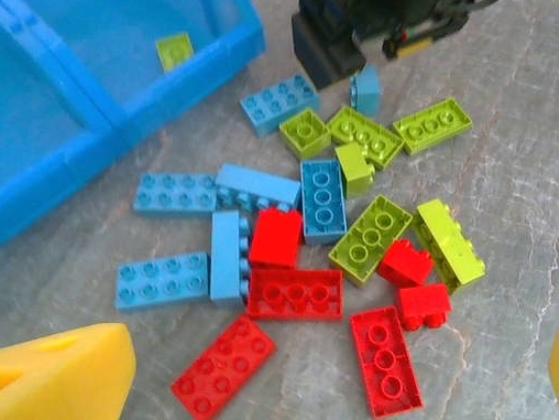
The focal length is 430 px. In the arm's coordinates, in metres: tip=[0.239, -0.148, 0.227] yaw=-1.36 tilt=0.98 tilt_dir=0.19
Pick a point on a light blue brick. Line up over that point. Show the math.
Light blue brick: pixel (167, 281)
Spot straight below the gripper: (332, 406)
Offset right in the picture ≈ -0.116 m
Offset up in the picture ≈ 0.076 m
Picture right, in the arm's axes = (cos(yaw), sin(yaw)) = (cos(-1.36), sin(-1.36)) = (0.209, -0.978)
Picture up, in the arm's axes = (-sin(yaw), cos(yaw)) = (0.978, 0.209)
Move = offset right * picture right + offset up * picture up = -0.116 * (0.209, -0.978) + 0.076 * (0.978, 0.209) = (0.050, 0.129) m
Goal = tip + move = (0.239, -0.148) + (0.050, 0.129) = (0.289, -0.019) m
Length of the move = sqrt(0.050^2 + 0.129^2) = 0.138 m
Already lined up (within 0.02 m)? 0.138 >= 0.02, so no
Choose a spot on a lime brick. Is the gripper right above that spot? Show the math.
Lime brick: pixel (422, 130)
Spot straight below the gripper: (332, 406)
Offset right in the picture ≈ 0.077 m
Offset up in the picture ≈ 0.215 m
Picture right, in the arm's axes = (cos(yaw), sin(yaw)) = (cos(-1.36), sin(-1.36)) = (0.209, -0.978)
Picture up, in the arm's axes = (-sin(yaw), cos(yaw)) = (0.978, 0.209)
Move = offset right * picture right + offset up * picture up = 0.077 * (0.209, -0.978) + 0.215 * (0.978, 0.209) = (0.226, -0.030) m
Goal = tip + move = (0.239, -0.148) + (0.226, -0.030) = (0.465, -0.178) m
Length of the move = sqrt(0.226^2 + (-0.030)^2) = 0.228 m
Lined up (within 0.02 m)? 0.228 >= 0.02, so no
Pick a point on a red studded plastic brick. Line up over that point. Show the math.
Red studded plastic brick: pixel (243, 347)
Spot straight below the gripper: (332, 406)
Offset right in the picture ≈ -0.058 m
Offset up in the picture ≈ 0.033 m
Picture right, in the arm's axes = (cos(yaw), sin(yaw)) = (cos(-1.36), sin(-1.36)) = (0.209, -0.978)
Picture up, in the arm's axes = (-sin(yaw), cos(yaw)) = (0.978, 0.209)
Move = offset right * picture right + offset up * picture up = -0.058 * (0.209, -0.978) + 0.033 * (0.978, 0.209) = (0.020, 0.064) m
Goal = tip + move = (0.239, -0.148) + (0.020, 0.064) = (0.259, -0.084) m
Length of the move = sqrt(0.020^2 + 0.064^2) = 0.067 m
Already lined up (within 0.02 m)? 0.067 >= 0.02, so no
